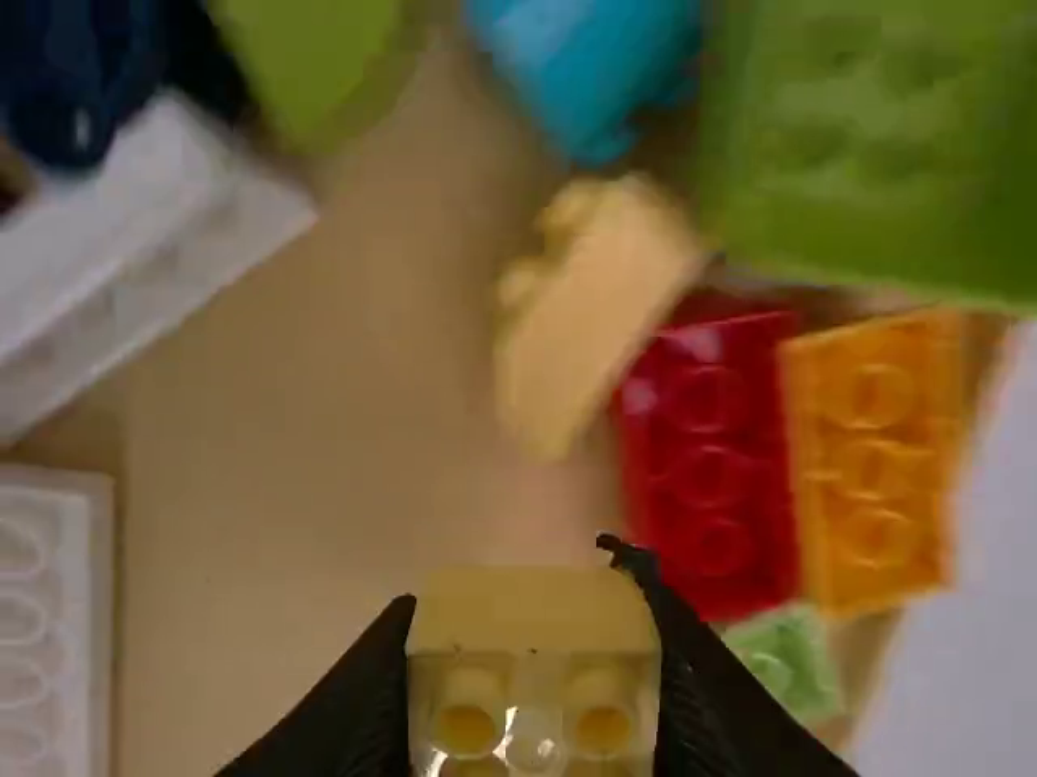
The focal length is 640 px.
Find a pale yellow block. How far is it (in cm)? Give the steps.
Pixel: (580, 306)
Edge pixels: (497, 408), (658, 194)
Size in the image = sqrt((658 - 497)^2 + (408 - 194)^2) = 268 px
Actual size ≈ 4.3 cm
Depth = focal length * actual size / size in the image = 640 * 4.3 / 268 = 10.3 cm
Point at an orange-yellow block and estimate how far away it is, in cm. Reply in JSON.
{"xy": [872, 395], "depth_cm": 12.3}
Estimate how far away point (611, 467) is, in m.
0.146
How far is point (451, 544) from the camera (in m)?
0.148
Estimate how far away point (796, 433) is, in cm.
12.3
